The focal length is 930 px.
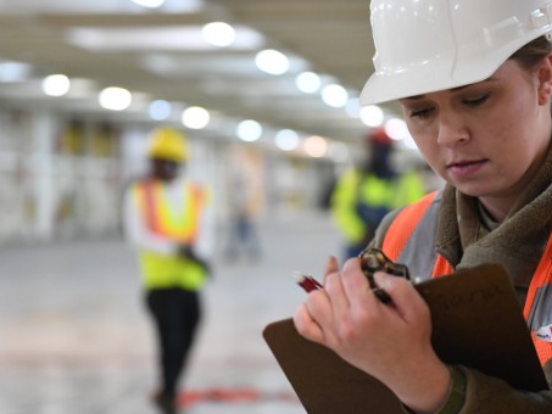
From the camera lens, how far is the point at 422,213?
1632 mm

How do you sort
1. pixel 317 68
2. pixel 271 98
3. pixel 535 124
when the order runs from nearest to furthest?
1. pixel 535 124
2. pixel 317 68
3. pixel 271 98

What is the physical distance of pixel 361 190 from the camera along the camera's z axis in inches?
310

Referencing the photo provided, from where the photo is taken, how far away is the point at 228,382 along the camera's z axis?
7.15 metres

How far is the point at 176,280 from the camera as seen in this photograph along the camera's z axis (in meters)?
5.95

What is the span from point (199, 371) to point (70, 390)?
113 cm

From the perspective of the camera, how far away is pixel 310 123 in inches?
1381

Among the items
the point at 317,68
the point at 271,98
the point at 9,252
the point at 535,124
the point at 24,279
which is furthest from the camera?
the point at 271,98

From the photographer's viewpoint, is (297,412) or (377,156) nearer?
(297,412)

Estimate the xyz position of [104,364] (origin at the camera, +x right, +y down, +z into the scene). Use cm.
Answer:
(-145, 133, 783)

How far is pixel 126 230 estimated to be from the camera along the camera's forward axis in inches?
236

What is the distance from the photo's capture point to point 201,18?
12160 millimetres

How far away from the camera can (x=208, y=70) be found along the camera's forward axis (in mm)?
18699

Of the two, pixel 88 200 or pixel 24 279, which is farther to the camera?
pixel 88 200

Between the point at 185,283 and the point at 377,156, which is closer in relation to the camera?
the point at 185,283

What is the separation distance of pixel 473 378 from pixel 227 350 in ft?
24.7

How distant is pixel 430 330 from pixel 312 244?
23067mm

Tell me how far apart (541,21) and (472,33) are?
117 mm

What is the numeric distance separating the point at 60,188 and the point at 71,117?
2.47 meters

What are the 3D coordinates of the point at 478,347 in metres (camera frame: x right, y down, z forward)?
(0.24, 0.17, 1.12)

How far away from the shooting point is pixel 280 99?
25.3 meters

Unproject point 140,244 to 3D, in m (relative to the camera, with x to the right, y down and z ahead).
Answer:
(-0.87, 0.24, 5.98)

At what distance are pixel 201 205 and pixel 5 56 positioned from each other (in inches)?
437
